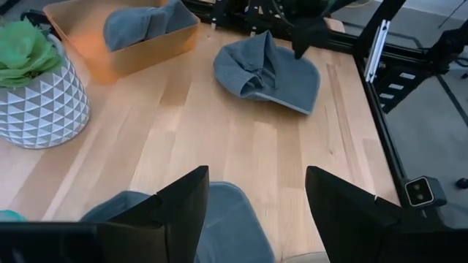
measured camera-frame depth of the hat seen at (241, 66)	0.530 metres.
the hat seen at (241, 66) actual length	0.231 metres.
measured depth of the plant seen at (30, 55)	0.285 metres.
